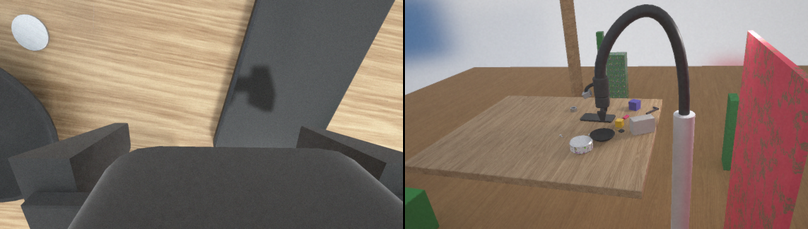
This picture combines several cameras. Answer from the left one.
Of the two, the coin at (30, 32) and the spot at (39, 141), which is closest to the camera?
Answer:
The coin at (30, 32).
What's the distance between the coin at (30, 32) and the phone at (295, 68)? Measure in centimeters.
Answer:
15.1 cm.
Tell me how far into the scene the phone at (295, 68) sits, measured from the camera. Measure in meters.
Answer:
0.123 m.
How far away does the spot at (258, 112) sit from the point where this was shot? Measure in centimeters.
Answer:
13.3 cm.
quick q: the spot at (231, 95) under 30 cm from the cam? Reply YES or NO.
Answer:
YES.
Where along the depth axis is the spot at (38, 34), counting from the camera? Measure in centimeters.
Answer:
11.5 cm.
